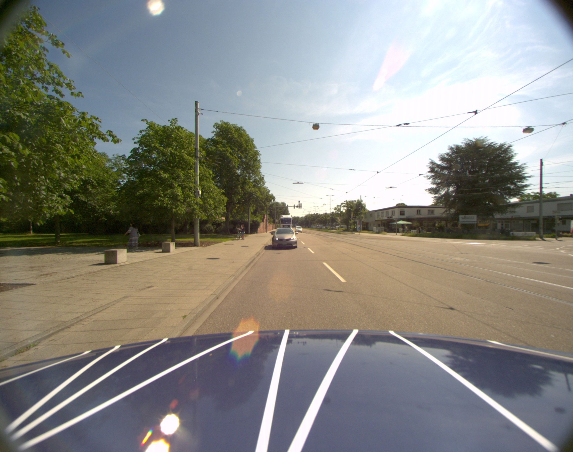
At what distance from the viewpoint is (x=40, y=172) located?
5560 mm

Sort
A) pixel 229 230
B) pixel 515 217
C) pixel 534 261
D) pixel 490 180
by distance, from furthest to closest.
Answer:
pixel 515 217 → pixel 490 180 → pixel 229 230 → pixel 534 261

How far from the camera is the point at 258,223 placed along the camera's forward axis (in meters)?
32.5

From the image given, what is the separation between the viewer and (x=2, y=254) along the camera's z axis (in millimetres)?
9743

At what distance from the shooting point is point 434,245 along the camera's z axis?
17.3m

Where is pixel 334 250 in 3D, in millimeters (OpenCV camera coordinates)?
(3157, 1633, 13316)

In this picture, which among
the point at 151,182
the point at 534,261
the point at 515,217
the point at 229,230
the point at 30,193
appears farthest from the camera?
the point at 515,217

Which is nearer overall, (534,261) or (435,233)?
(534,261)

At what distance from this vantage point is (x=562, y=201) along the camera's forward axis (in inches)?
1446

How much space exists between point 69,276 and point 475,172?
5216 centimetres

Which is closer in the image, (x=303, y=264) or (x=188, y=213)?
(x=303, y=264)

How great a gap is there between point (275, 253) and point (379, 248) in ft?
26.8

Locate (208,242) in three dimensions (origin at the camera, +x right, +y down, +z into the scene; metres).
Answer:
(-6.86, 1.44, 17.67)

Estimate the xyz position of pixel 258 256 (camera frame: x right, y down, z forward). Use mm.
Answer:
(-1536, 1670, 10915)

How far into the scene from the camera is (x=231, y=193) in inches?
1041

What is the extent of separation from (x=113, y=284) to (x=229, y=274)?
10.1 ft

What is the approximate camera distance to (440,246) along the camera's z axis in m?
16.5

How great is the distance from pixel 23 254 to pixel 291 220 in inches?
1468

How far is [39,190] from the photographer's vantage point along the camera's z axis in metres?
6.11

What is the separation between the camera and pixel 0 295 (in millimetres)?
4424

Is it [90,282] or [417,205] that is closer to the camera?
[90,282]

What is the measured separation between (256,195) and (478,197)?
3773cm

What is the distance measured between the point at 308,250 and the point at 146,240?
577 inches
